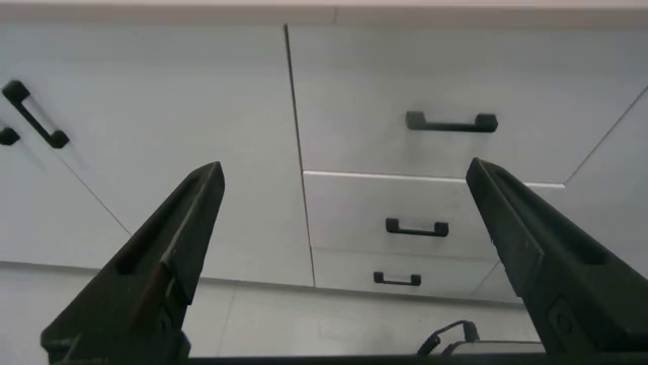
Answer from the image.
(1) How far is the white drawers seen at x=425, y=223 from where the picture was taken (millimetres)?
Solution: 537
(2) Is the gap between the camera and the surface at x=543, y=131 smaller than 600 millimeters? True or false?
Solution: True
(3) Depth reading at the surface at x=65, y=169 (millimetres)?
Solution: 513
